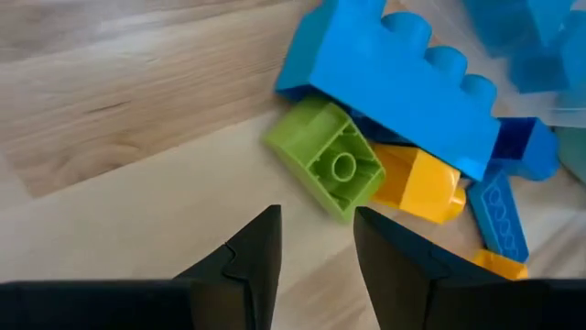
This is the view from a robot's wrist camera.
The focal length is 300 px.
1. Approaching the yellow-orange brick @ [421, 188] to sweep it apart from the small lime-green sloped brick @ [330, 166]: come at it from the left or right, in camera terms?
left
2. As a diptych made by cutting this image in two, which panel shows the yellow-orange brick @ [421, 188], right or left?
right
